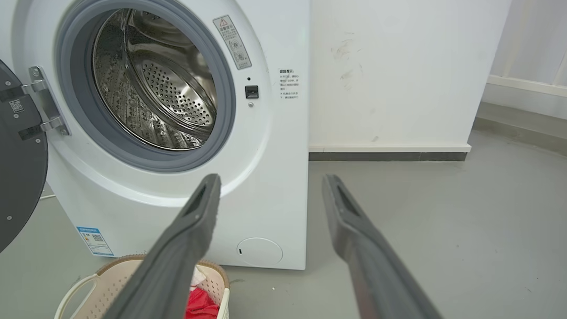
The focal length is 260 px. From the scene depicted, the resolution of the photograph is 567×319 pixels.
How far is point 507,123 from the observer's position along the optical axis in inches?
53.33

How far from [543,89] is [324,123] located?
107.0 centimetres

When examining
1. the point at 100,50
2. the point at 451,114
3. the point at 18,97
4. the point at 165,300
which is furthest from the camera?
the point at 451,114

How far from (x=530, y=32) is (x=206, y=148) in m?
1.542

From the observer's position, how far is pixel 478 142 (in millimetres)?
1267

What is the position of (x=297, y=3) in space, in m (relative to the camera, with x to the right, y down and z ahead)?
(0.018, -0.215, 0.361)

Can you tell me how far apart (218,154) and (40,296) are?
0.656 m

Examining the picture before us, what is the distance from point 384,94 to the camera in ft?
3.333

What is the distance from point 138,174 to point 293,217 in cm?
35.5

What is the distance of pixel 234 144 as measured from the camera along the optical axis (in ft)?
1.640

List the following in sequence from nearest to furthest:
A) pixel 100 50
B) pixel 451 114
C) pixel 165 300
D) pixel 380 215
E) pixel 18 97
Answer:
pixel 165 300 → pixel 18 97 → pixel 100 50 → pixel 380 215 → pixel 451 114

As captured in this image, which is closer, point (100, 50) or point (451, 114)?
point (100, 50)

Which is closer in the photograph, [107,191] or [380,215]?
[107,191]

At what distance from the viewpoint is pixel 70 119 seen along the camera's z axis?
0.498 meters

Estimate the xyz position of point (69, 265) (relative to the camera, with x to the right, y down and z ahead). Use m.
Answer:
(-0.639, 0.317, 0.709)

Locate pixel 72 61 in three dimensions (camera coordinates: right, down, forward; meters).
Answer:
(-0.389, -0.181, 0.448)

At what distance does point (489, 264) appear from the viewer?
2.275 ft

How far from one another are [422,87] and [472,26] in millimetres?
236

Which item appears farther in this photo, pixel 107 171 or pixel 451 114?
pixel 451 114

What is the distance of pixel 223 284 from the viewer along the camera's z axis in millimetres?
515

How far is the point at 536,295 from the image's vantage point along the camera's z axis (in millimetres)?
614

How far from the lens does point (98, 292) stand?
0.503 metres

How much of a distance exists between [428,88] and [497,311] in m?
0.743
